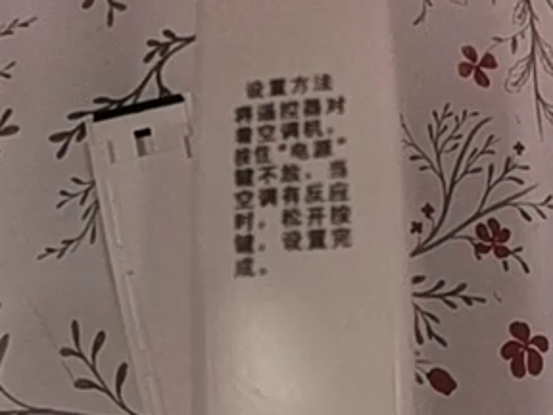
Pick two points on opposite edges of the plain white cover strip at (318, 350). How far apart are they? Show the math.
Actual size ≈ 2.6 cm
Edge pixels: (197, 353), (410, 348)
Size in pixels = √((410 - 197)² + (353 - 348)²) = 213 px
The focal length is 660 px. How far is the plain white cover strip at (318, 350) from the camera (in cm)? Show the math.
Distance = focal length × actual size / size in pixels = 660 × 2.6 / 213 = 8.1 cm
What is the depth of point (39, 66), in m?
0.183
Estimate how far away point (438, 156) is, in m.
0.196
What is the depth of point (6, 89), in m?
0.181
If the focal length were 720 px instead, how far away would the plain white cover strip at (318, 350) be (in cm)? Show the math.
Distance = focal length × actual size / size in pixels = 720 × 2.6 / 213 = 8.8 cm
